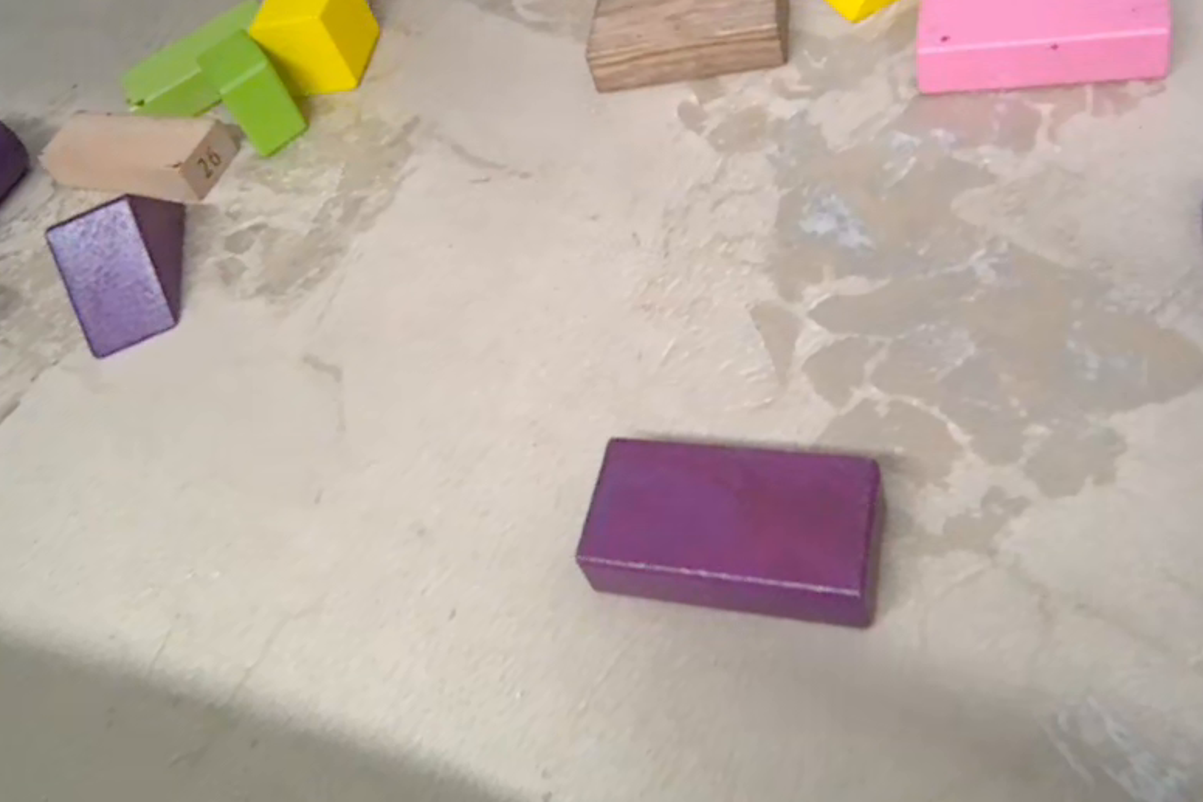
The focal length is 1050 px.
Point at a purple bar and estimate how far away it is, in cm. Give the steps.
Position in the image: (718, 528)
Edge pixels: (591, 505), (875, 544)
Size in pixels = √((875 - 591)² + (544 - 505)²) = 287 px
Actual size ≈ 5.9 cm
Distance from the camera = focal length · actual size / size in pixels = 1050 · 5.9 / 287 = 21.6 cm
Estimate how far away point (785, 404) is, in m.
0.243
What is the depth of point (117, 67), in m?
0.442
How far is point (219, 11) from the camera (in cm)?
44.6
